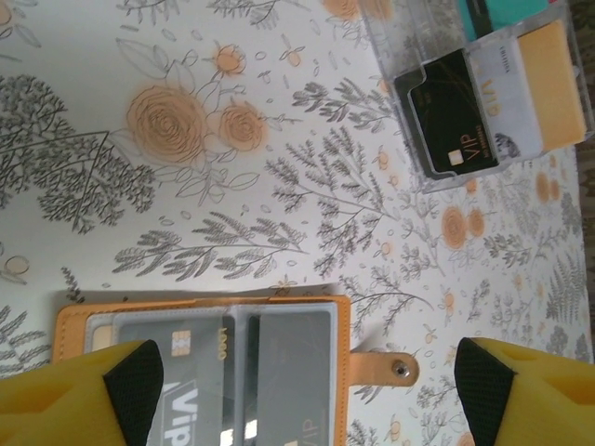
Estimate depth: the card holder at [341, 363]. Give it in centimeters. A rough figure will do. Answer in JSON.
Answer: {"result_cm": 22}
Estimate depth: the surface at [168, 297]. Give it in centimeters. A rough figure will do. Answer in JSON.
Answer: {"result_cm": 18}
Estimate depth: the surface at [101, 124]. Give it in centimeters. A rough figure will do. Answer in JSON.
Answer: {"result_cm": 17}
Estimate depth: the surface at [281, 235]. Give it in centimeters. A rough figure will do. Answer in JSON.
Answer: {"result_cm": 22}
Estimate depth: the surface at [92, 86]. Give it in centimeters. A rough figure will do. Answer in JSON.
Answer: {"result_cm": 16}
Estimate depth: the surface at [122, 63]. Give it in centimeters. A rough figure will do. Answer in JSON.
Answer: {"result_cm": 17}
